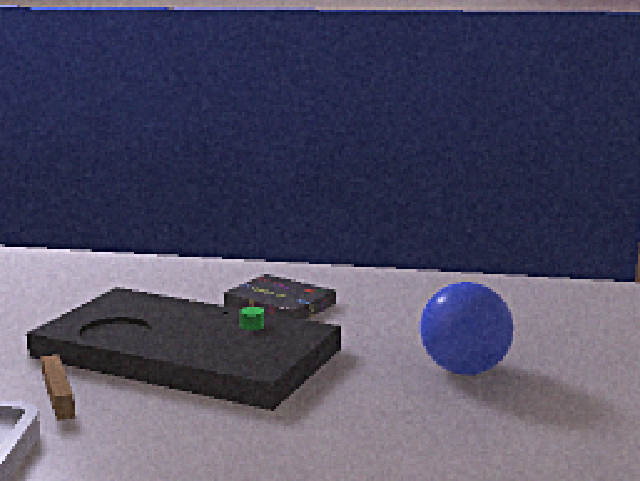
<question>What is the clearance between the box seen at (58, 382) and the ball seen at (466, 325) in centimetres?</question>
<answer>24.6</answer>
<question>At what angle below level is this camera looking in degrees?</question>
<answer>17</answer>
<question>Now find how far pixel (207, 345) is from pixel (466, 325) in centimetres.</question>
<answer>18.7</answer>
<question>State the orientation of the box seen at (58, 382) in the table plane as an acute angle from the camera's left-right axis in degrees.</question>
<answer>68</answer>
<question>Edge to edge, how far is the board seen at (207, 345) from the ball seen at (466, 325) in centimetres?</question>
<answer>6.5</answer>
